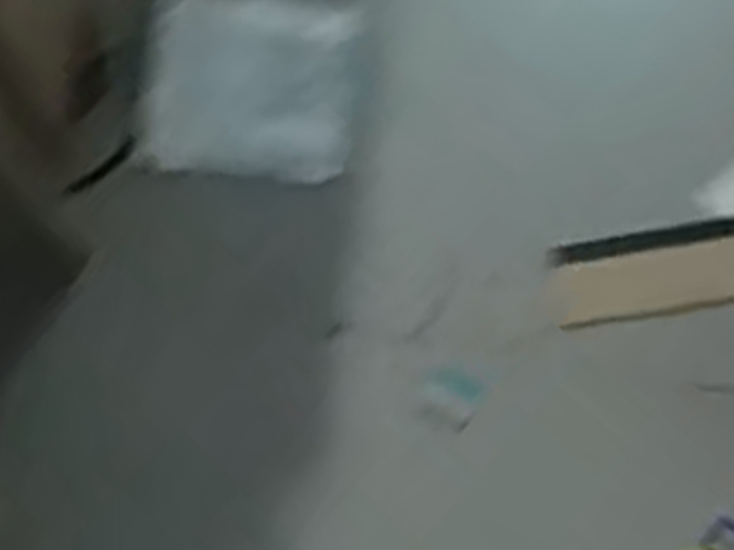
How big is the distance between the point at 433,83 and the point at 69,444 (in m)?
0.432

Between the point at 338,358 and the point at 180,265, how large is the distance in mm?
153

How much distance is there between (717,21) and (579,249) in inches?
8.90

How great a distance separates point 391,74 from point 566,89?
5.82 inches

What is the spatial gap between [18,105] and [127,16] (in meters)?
0.341

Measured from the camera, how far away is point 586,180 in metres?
1.357

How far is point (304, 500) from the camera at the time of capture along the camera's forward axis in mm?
1328

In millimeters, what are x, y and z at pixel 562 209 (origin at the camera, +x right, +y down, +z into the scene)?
(160, -54, 1343)

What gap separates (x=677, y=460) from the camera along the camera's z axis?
131.0cm

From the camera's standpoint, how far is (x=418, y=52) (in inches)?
53.44

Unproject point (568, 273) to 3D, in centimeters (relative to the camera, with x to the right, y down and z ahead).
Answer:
(16.4, 0.0, 133.3)

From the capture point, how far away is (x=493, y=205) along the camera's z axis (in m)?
1.341

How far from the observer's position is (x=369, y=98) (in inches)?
53.06

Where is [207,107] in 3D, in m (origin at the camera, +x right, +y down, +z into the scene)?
(-0.133, -0.139, 1.321)

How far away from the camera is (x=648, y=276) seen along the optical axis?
1.333 meters

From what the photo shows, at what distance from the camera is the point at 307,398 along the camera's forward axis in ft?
4.364

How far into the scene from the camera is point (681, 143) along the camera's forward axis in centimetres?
135.9

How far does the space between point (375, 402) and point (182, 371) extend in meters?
0.164
